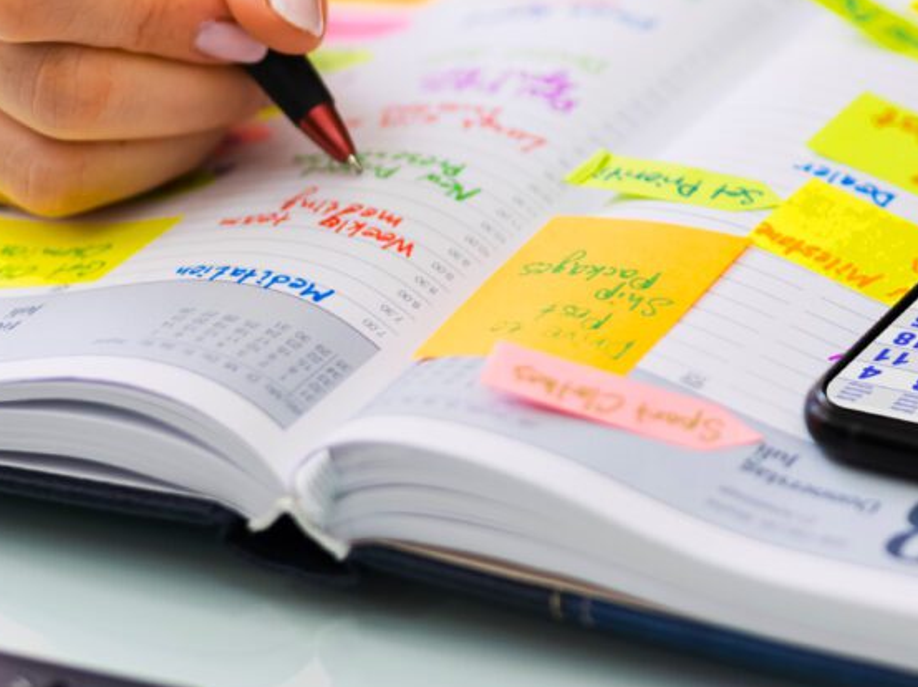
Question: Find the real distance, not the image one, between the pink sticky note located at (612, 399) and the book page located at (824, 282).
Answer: The distance is about 0.058 meters.

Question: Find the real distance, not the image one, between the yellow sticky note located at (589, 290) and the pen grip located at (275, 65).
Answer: The distance is about 0.093 meters.

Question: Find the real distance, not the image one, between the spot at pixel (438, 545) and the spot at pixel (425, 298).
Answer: The distance is about 0.064 meters.

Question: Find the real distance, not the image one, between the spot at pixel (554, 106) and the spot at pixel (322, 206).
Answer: The distance is about 0.059 meters.

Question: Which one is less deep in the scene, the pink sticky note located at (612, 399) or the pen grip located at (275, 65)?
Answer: The pink sticky note sits closer.

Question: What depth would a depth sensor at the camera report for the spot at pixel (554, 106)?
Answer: Around 0.564 meters.

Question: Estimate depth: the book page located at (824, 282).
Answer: 0.496 meters.

